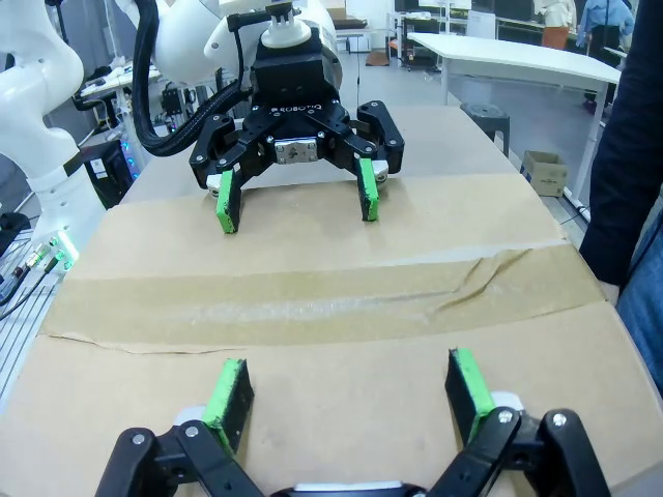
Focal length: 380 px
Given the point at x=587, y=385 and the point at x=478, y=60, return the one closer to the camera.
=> point at x=587, y=385
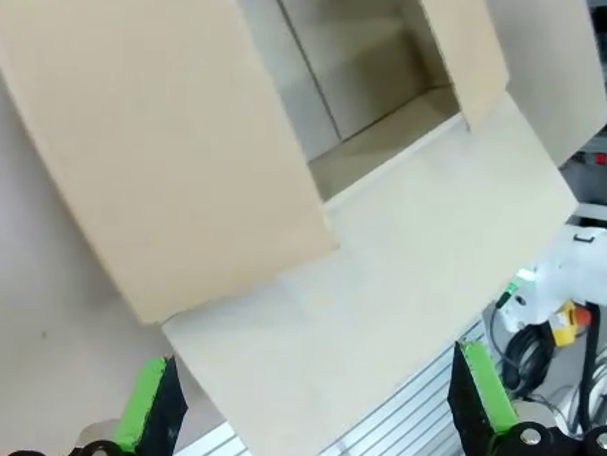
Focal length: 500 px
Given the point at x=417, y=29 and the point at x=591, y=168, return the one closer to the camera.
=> point at x=417, y=29
